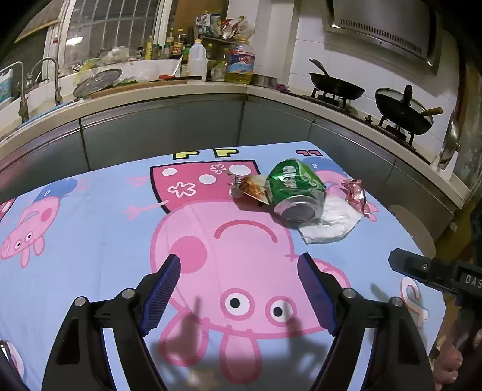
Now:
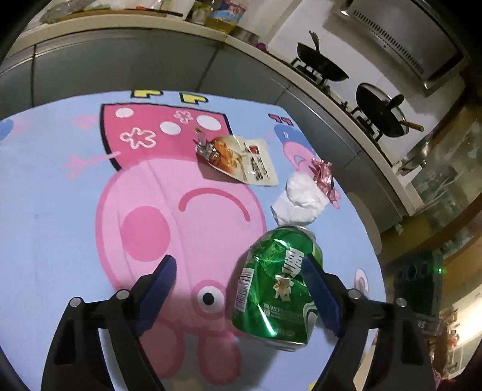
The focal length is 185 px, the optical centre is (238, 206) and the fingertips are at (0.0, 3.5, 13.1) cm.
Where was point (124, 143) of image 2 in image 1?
[171, 194]
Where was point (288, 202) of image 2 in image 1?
[315, 223]
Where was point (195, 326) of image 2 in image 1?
[221, 326]
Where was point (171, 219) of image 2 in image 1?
[208, 244]
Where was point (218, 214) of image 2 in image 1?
[248, 239]
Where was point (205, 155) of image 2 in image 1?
[235, 195]
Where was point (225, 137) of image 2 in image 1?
[252, 177]
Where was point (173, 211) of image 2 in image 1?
[210, 238]
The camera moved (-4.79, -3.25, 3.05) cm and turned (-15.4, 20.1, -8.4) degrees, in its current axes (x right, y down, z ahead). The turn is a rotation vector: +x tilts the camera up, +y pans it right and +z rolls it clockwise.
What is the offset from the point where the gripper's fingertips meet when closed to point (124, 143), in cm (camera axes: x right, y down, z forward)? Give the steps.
Same point in image 1: (171, 194)
Lens distortion: too large to triangulate
Depth by eye ≈ 16.8 cm
Right of the camera ≈ -12.5 cm
Down from the camera ≈ -7.0 cm
Offset = (right, down, depth) - fingertips = (-12.5, -7.0, 16.8) - (0.0, 3.5, 13.1) = (-12.5, -10.5, 3.7) cm
Would the fingertips close on that exact spot? no
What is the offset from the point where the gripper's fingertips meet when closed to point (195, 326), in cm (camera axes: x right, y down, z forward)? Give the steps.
Same point in image 1: (221, 326)
Lens distortion: large, but it has little effect on this depth
Without the rotation = (221, 326) rotated by (15.4, -20.1, 8.4) degrees = (143, 265)
Shift in y = 265 - 326 = -61 px
Pixels from centre = 265 - 206 = 59 px
Depth = (focal length × move down - pixels from centre × move ahead) / shift = (185 × (-3.25) - 59 × 3.05) / (-61) = (-601.25 - 179.95) / (-61) = -781.2 / (-61) = 12.8 cm
Right of the camera ≈ -3.6 cm
Down from the camera ≈ 10.0 cm
Offset = (right, down, depth) - fingertips = (-3.6, 10.0, 12.8) - (0.0, 3.5, 13.1) = (-3.6, 6.5, -0.3) cm
Would the fingertips close on that exact spot? no
